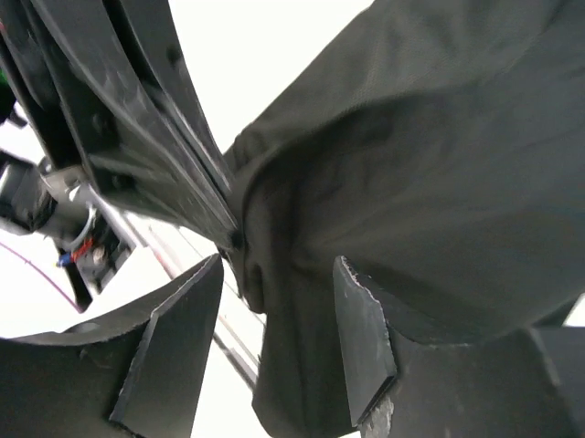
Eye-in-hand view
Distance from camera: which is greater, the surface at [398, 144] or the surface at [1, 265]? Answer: the surface at [1, 265]
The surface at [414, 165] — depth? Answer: ~251 millimeters
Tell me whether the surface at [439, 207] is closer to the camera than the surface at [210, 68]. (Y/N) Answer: Y
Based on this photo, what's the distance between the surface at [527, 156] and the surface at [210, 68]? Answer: ~439 millimeters
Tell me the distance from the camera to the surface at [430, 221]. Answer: ~229 millimeters
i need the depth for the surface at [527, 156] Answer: ~221 millimeters
